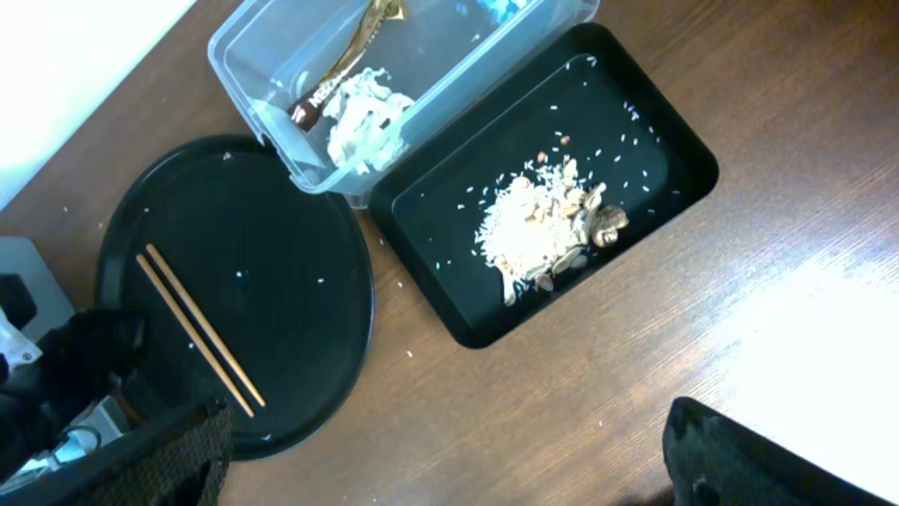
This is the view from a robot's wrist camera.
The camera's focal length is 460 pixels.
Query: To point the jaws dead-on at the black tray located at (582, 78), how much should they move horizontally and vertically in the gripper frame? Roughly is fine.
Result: right by 0.13 metres, then up by 0.04 metres
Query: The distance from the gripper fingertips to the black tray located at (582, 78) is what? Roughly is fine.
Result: 0.41 metres
